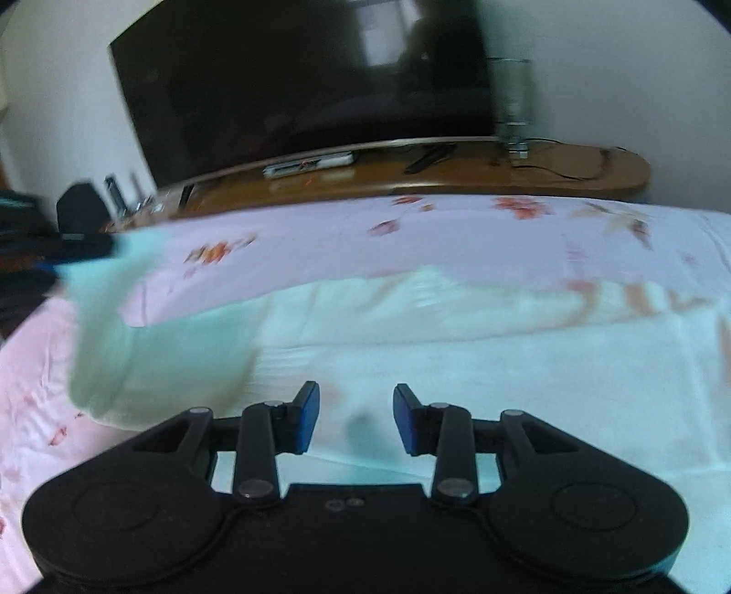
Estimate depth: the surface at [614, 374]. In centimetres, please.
16.9 centimetres
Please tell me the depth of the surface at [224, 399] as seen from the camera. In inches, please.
8.6 inches
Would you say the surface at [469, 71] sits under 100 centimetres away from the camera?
yes
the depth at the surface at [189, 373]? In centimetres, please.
25.0 centimetres
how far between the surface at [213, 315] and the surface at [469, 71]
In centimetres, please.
76.4 centimetres
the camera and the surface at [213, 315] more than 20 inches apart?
no
